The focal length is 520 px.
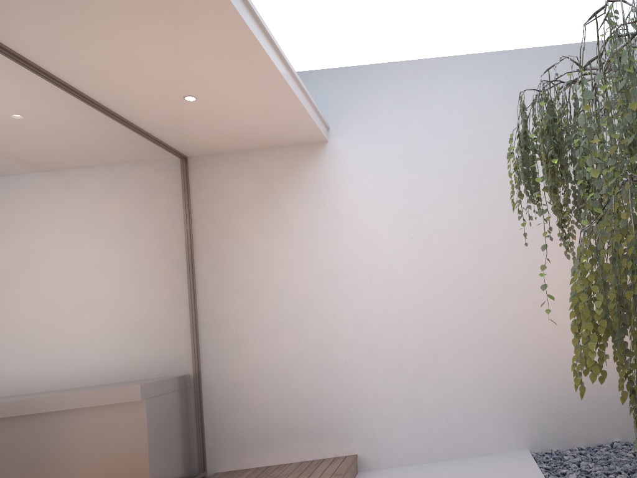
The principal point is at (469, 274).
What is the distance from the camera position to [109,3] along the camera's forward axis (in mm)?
2244

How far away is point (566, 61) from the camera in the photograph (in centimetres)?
429

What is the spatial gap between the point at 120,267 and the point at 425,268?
6.61 ft

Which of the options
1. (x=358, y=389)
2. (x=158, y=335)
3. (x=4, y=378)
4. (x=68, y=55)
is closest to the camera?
(x=4, y=378)

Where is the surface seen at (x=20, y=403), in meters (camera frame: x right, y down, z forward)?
(-1.98, 0.58, 2.34)

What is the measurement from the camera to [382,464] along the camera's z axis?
3.99m

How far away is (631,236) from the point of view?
123 centimetres

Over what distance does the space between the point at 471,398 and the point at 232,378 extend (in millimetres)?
1838

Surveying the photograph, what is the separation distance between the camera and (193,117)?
3458mm

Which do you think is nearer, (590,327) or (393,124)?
(590,327)

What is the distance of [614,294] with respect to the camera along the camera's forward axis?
1292mm

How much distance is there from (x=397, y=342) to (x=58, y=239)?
7.26 ft

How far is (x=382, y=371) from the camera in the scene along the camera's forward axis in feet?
13.3

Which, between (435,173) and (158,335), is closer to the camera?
(158,335)

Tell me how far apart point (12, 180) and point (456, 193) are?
8.82 feet

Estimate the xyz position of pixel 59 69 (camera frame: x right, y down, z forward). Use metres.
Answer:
(-2.12, -1.06, 2.70)

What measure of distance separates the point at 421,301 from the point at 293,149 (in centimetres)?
160

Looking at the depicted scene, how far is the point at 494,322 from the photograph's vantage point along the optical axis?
4.10 meters

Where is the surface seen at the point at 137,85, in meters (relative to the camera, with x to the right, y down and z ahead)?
(-1.88, -1.07, 2.96)

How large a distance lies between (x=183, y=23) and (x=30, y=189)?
1.08 m

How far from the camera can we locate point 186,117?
135 inches

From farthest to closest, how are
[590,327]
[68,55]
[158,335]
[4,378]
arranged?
[158,335]
[68,55]
[4,378]
[590,327]

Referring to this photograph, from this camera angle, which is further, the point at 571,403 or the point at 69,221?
the point at 571,403
